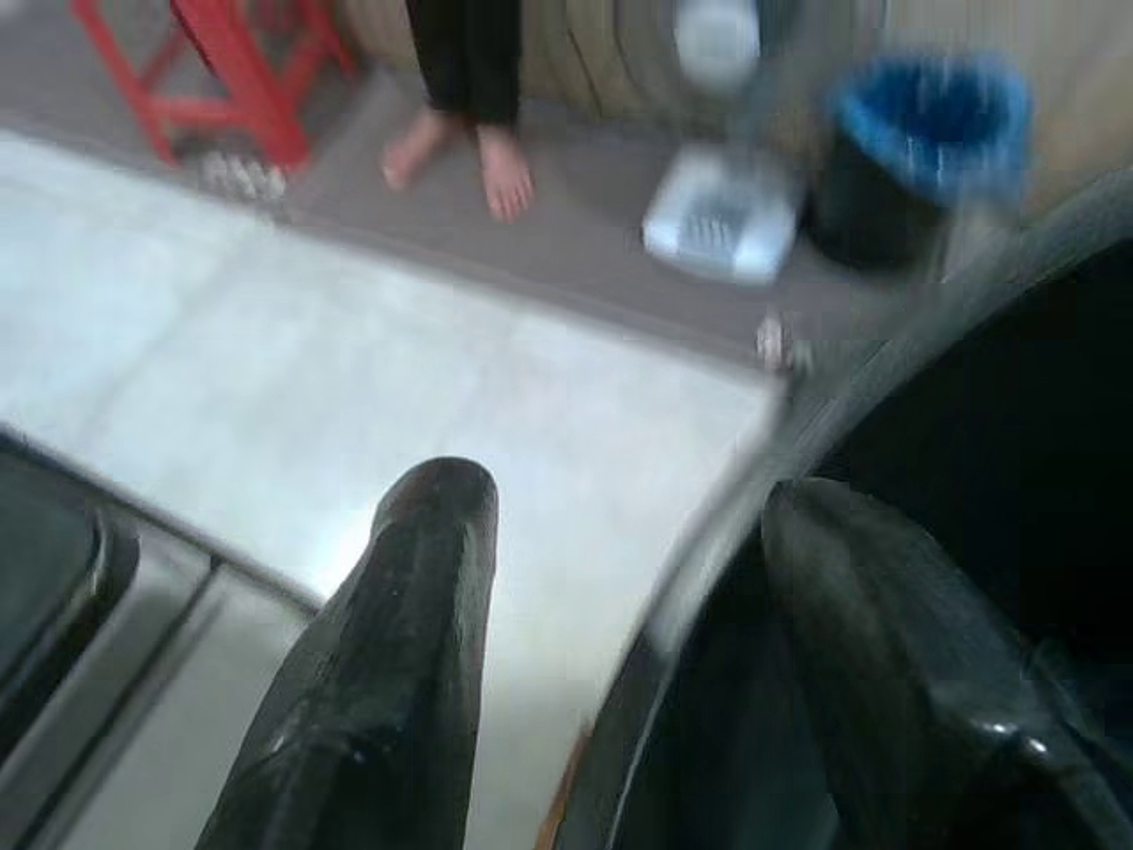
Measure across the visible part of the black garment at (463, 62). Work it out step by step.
Physical span ~ 14.6 cm
Endpoints: (420, 62), (517, 62)
Apparent span = 517 - 420 = 97 px
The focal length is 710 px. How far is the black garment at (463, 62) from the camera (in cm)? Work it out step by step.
Depth = focal length * physical span / apparent span = 710 * 14.6 / 97 = 106.9 cm
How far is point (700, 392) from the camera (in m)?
1.007
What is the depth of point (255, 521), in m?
0.946
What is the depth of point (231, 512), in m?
0.955
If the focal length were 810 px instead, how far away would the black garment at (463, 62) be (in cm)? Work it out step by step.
Depth = focal length * physical span / apparent span = 810 * 14.6 / 97 = 121.9 cm
